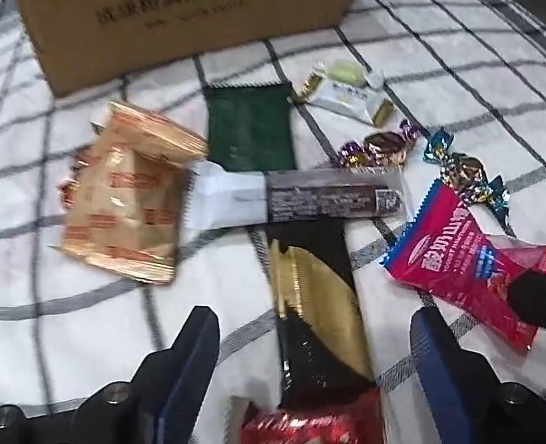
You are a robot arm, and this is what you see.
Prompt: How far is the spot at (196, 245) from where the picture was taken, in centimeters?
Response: Its depth is about 19cm.

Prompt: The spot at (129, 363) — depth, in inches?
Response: About 6in.

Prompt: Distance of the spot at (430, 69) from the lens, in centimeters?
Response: About 27cm.

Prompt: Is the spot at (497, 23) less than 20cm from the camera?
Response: no

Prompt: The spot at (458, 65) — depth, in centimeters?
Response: About 27cm from the camera.

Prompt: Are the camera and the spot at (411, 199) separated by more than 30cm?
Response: no

